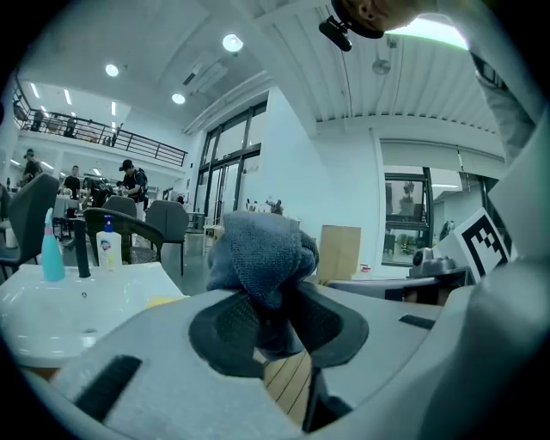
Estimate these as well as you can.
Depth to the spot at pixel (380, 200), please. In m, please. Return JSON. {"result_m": 1.62}
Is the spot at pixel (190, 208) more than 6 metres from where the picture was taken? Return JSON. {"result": false}
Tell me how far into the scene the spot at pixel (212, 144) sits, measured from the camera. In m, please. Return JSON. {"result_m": 4.56}
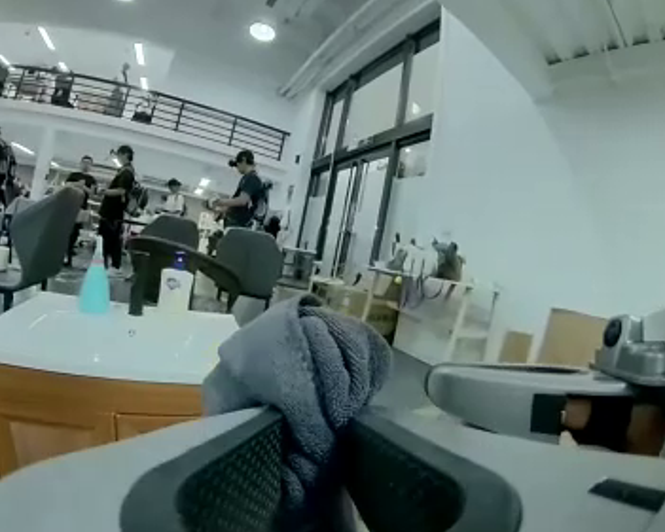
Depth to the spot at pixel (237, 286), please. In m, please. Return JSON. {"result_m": 1.16}
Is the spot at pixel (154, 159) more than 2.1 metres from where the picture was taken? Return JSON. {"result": true}
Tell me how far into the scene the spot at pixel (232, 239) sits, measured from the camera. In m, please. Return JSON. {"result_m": 1.68}
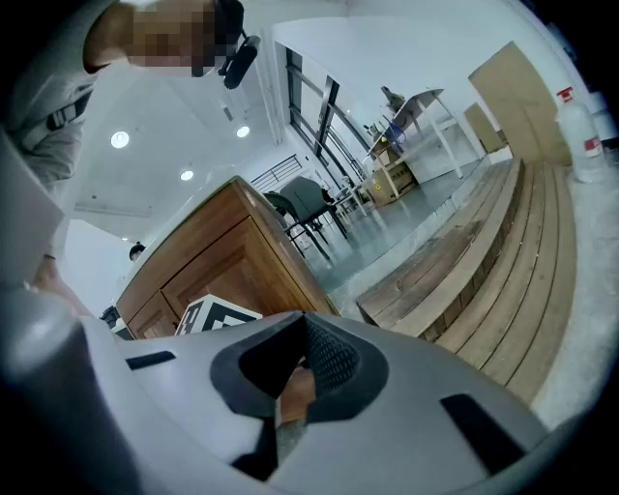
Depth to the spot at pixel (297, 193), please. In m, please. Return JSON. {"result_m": 1.42}
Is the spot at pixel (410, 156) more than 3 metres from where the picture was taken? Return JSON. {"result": false}
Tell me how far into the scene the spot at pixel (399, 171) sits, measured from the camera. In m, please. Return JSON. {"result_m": 1.77}
